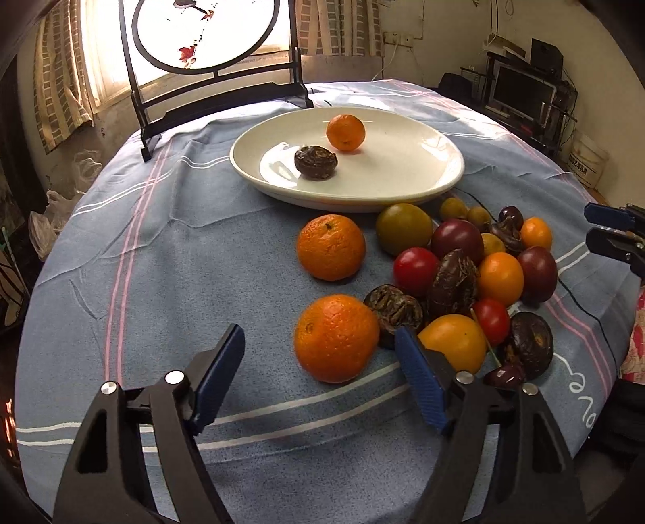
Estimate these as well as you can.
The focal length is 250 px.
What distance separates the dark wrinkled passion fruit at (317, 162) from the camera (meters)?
Roughly 0.221 m.
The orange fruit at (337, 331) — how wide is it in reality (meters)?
About 0.038 m across.
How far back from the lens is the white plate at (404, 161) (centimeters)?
Depth: 26.1 cm.
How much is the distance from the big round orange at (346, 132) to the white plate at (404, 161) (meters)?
Straight line: 0.075 m.
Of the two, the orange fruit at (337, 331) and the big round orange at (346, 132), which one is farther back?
The big round orange is more distant.
